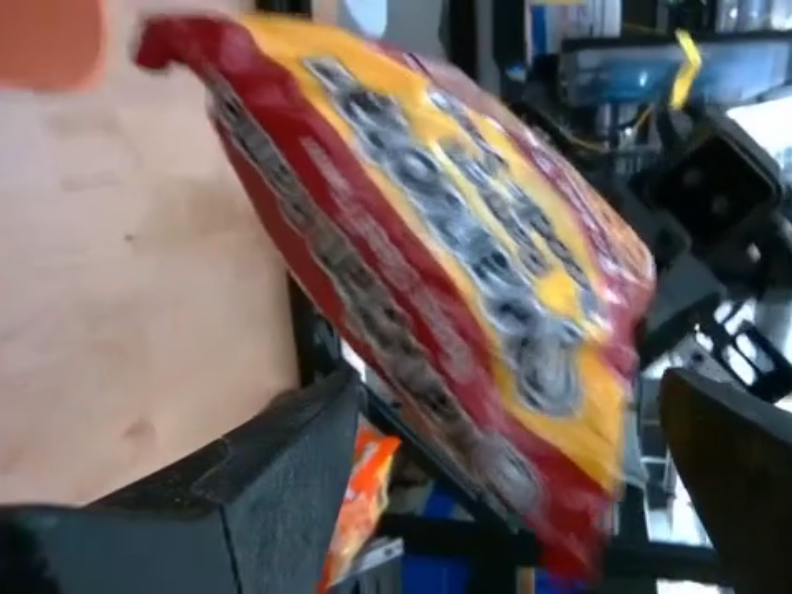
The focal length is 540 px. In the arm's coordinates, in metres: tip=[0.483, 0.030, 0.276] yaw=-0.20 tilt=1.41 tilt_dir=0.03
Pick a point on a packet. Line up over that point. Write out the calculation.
Packet: at (441, 248)
Spot straight below the gripper: (509, 395)
Gap right in the image ~ -0.003 m
Gap up in the image ~ 0.030 m
Image right, in the arm's axes = (cos(yaw), sin(yaw)) = (cos(-0.20), sin(-0.20)) = (0.980, -0.199)
Image up, in the arm's axes = (-sin(yaw), cos(yaw)) = (0.199, 0.980)
Move = gap right * image right + gap up * image up = -0.003 * (0.980, -0.199) + 0.030 * (0.199, 0.980) = (0.003, 0.030) m
Goal = tip + move = (0.483, 0.030) + (0.003, 0.030) = (0.486, 0.060) m
Length of the move = sqrt(0.003**2 + 0.030**2) = 0.030 m
Lined up before moving (within 0.02 m)? 0.030 >= 0.02, so no
